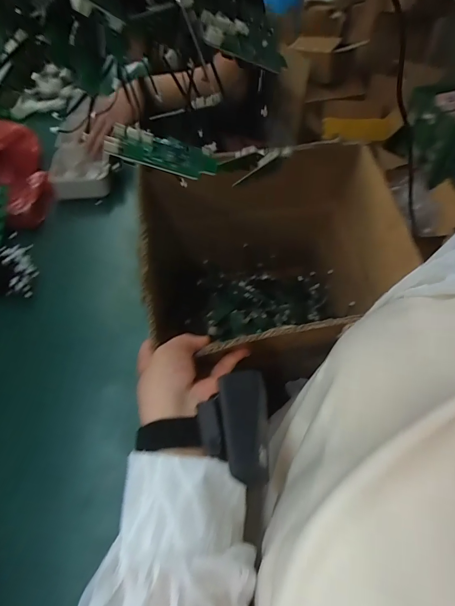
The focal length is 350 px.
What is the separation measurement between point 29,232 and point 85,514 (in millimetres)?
465

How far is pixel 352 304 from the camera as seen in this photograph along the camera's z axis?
0.550 meters

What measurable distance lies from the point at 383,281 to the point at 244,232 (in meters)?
0.256

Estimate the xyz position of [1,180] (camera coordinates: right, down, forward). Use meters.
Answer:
(-0.392, -0.214, 0.597)

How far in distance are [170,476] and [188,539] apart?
0.035 meters

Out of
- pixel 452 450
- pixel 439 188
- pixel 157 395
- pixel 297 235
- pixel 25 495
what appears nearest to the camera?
pixel 452 450

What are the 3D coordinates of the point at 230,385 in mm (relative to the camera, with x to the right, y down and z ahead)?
(3, 58, 247)

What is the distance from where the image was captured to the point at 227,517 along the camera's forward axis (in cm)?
22.7

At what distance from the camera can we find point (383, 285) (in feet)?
1.560

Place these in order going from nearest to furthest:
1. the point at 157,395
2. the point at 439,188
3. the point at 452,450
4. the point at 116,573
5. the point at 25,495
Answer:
the point at 452,450
the point at 116,573
the point at 157,395
the point at 25,495
the point at 439,188

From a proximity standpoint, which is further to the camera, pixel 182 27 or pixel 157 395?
pixel 157 395

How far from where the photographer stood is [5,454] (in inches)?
14.47

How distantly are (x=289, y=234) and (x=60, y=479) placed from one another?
49.4 centimetres

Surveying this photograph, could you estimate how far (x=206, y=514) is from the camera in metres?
0.213

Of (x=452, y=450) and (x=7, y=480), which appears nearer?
(x=452, y=450)

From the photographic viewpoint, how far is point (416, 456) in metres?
0.172

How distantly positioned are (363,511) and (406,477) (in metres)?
0.026

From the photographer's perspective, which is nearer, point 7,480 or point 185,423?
point 185,423

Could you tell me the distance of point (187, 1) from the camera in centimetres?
19.6

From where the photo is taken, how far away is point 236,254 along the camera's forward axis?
2.161 ft

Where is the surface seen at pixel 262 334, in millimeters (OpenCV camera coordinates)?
(36, 31, 349)

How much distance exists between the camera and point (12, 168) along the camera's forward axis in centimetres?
59.9

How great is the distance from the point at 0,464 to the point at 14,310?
0.222 meters
